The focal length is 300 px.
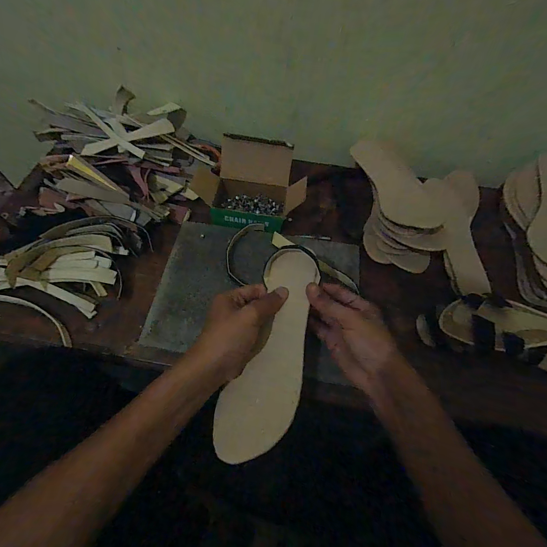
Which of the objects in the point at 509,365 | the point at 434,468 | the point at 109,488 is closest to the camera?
the point at 109,488

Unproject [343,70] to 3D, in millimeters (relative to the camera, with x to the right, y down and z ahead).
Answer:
(120, -358, 525)

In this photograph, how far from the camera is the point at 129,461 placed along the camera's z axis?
261 mm

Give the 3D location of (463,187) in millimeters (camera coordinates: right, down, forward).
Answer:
(344, -161, 572)

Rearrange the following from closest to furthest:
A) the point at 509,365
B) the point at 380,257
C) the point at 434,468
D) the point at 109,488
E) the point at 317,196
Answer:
1. the point at 109,488
2. the point at 434,468
3. the point at 509,365
4. the point at 380,257
5. the point at 317,196

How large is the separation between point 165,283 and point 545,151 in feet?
2.095

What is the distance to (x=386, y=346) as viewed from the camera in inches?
12.34

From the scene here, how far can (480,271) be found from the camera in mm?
490

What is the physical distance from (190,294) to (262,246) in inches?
5.37

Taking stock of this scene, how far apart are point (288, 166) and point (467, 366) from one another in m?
0.387

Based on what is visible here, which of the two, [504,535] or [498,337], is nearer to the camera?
[504,535]

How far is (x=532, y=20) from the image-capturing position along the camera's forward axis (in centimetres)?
47.9

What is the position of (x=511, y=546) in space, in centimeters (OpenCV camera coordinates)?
(19.1, 22.0, 26.3)

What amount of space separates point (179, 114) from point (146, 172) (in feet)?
0.501

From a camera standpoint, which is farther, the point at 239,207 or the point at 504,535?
the point at 239,207

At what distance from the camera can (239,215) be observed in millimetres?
500

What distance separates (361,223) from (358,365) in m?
0.278

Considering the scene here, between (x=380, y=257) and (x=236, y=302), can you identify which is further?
(x=380, y=257)

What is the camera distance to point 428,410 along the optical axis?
1.010 feet

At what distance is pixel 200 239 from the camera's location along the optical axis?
0.478m

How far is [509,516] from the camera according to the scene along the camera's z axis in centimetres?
27.3

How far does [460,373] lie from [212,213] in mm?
419

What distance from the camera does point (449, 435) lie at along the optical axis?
0.305 meters
